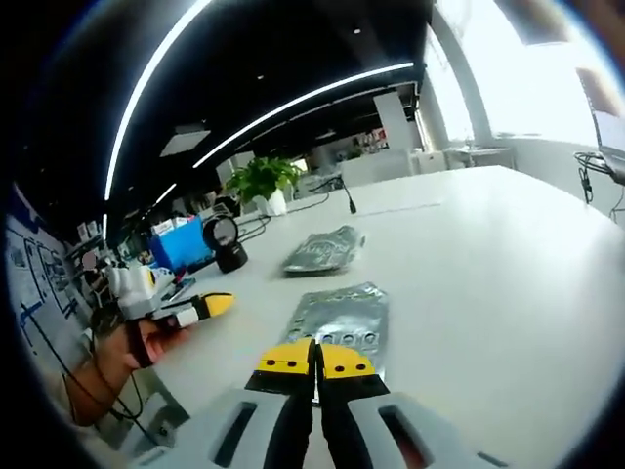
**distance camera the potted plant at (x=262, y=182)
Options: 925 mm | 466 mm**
925 mm

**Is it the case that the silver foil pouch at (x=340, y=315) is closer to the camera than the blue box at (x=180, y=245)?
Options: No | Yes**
Yes

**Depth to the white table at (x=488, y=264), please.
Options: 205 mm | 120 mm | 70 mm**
205 mm

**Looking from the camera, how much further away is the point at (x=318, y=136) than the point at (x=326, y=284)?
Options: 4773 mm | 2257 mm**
4773 mm

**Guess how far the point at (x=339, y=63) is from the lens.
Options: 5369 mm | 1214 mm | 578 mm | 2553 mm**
2553 mm

